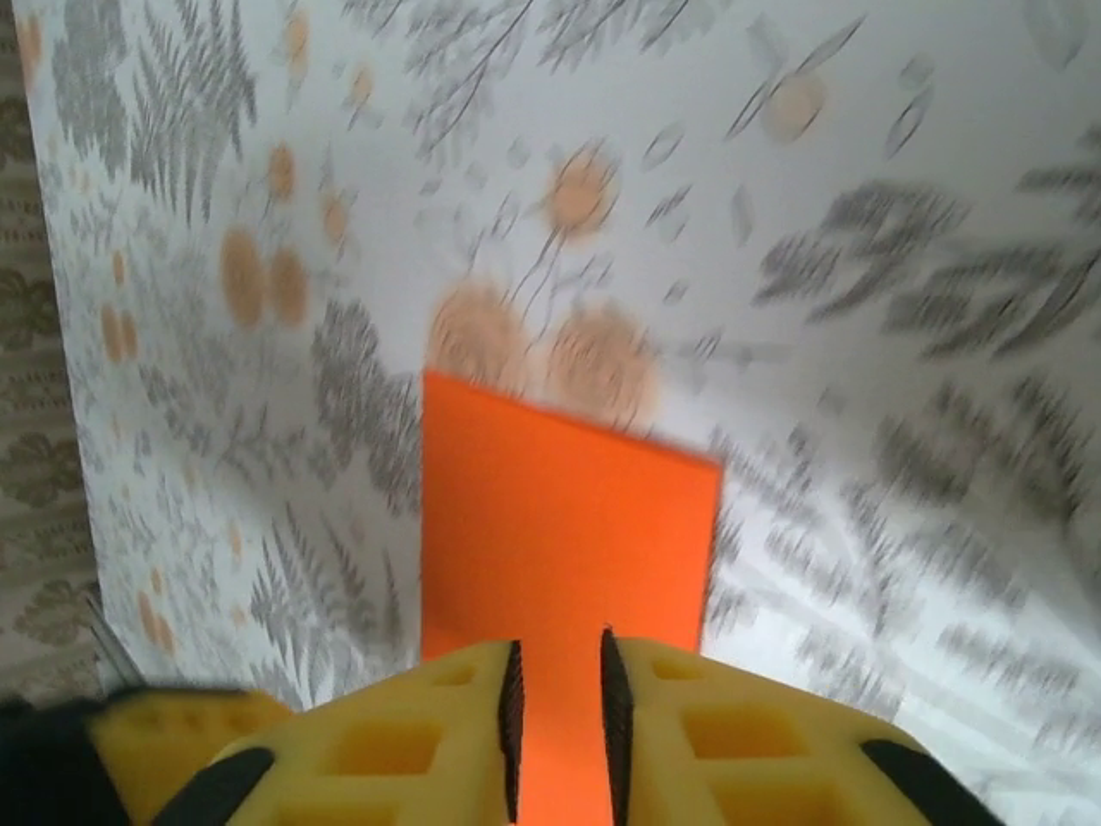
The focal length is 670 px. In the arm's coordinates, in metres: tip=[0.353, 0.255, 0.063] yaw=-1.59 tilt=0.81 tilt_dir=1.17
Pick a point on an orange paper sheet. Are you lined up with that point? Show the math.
Orange paper sheet: at (568, 529)
Spot straight below the gripper: (746, 563)
Error right in the image ~ -0.046 m
Error up in the image ~ -0.003 m
Image right, in the arm's axes = (cos(yaw), sin(yaw)) = (cos(-1.59), sin(-1.59)) = (-0.019, -1.000)
Image up, in the arm's axes = (-sin(yaw), cos(yaw)) = (1.000, -0.019)
Move = error right * image right + error up * image up = -0.046 * (-0.019, -1.000) + (-0.003) * (1.000, -0.019) = (-0.002, 0.046) m
Goal = tip + move = (0.353, 0.255) + (-0.002, 0.046) = (0.351, 0.301) m
Distance to move = sqrt((-0.002)**2 + 0.046**2) = 0.046 m
Lined up (within 0.02 m)? 0.046 >= 0.02, so no
